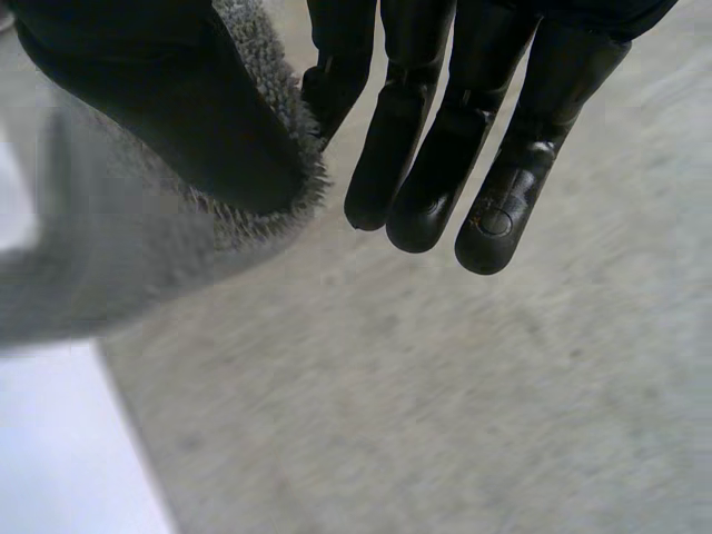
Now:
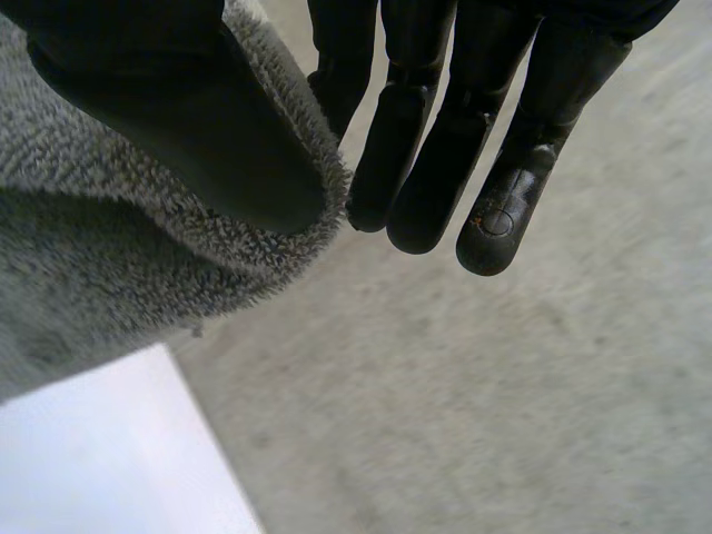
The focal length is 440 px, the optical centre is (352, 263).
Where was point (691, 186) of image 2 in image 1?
[674, 203]
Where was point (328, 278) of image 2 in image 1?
[289, 262]
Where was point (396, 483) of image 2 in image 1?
[345, 498]
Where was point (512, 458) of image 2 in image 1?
[474, 476]
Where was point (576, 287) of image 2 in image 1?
[555, 296]
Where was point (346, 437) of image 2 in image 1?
[292, 444]
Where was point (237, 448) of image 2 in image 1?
[161, 450]
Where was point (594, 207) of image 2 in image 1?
[579, 214]
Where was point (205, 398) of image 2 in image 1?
[128, 389]
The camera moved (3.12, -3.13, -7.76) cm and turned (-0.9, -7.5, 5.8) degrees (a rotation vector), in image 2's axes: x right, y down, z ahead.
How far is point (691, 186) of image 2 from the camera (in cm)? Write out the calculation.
In image 1: (674, 203)
Lens distortion: small
With the camera's turn undone = (674, 203) rotated by (0.9, 7.5, -5.8) degrees = (764, 149)
Disparity in x = 764 - 691 = 73 px
Pixels from centre = 764 - 352 = 412 px
Depth = (focal length * move right - pixels from centre * move ahead) / disparity = (440 * 3.12 - 412 * (-7.76)) / 73 = (1372.8 - (-3197.12)) / 73 = 4569.92 / 73 = 62.6 cm
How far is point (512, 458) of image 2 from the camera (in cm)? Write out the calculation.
In image 1: (474, 476)
Lens distortion: small
With the camera's turn undone = (474, 476) rotated by (0.9, 7.5, -5.8) degrees = (559, 461)
Disparity in x = 559 - 512 = 47 px
Pixels from centre = 559 - 352 = 207 px
Depth = (focal length * move right - pixels from centre * move ahead) / disparity = (440 * 3.12 - 207 * (-7.76)) / 47 = (1372.8 - (-1606.32)) / 47 = 2979.12 / 47 = 63.4 cm
